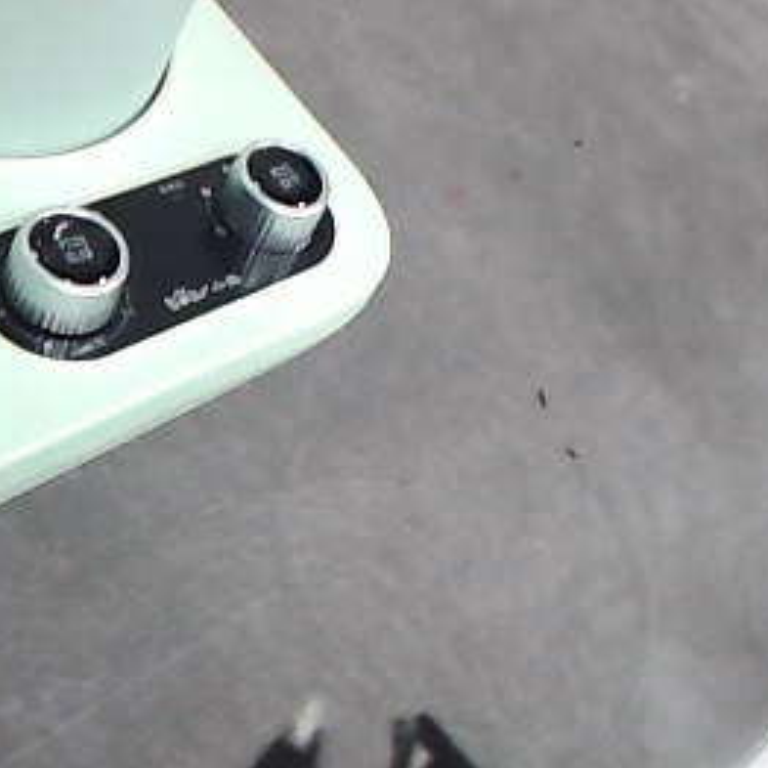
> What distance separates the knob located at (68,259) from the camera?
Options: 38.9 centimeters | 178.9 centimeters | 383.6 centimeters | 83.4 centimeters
38.9 centimeters
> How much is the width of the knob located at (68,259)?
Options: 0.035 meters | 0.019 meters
0.035 meters
